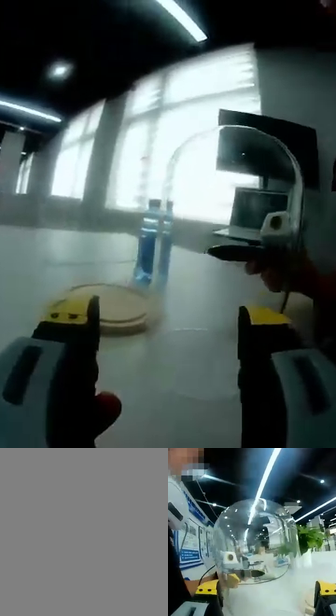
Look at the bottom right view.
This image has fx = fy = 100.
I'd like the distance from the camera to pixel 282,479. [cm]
In this image, the depth of pixel 282,479 is roughly 255.2 centimetres.

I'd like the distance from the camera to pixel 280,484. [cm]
In this image, the depth of pixel 280,484 is roughly 278.0 centimetres.

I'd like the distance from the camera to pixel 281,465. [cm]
In this image, the depth of pixel 281,465 is roughly 207.0 centimetres.

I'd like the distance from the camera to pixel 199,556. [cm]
In this image, the depth of pixel 199,556 is roughly 268.1 centimetres.

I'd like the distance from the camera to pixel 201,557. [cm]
In this image, the depth of pixel 201,557 is roughly 279.4 centimetres.

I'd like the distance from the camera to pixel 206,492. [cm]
In this image, the depth of pixel 206,492 is roughly 294.6 centimetres.

